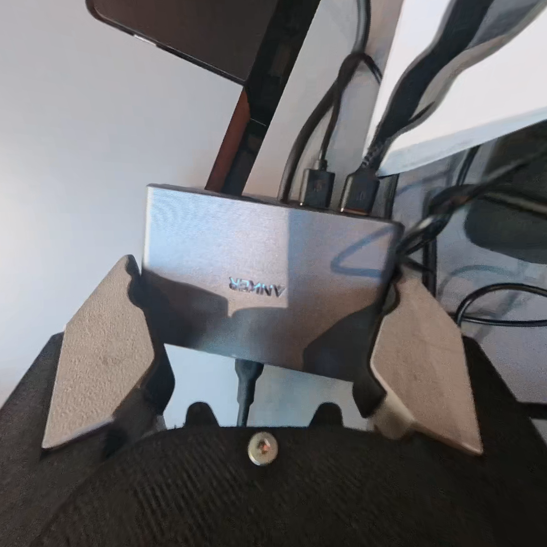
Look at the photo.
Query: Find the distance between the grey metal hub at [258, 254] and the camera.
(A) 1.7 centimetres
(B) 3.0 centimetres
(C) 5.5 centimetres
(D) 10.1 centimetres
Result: D
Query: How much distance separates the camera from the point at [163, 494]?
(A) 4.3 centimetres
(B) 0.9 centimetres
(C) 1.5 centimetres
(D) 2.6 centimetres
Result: A
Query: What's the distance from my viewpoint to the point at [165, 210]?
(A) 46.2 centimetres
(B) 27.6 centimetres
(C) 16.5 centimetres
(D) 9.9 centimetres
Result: D
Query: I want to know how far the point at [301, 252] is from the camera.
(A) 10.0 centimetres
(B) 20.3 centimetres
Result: A
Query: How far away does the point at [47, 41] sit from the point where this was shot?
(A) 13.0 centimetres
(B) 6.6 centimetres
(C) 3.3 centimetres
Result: A
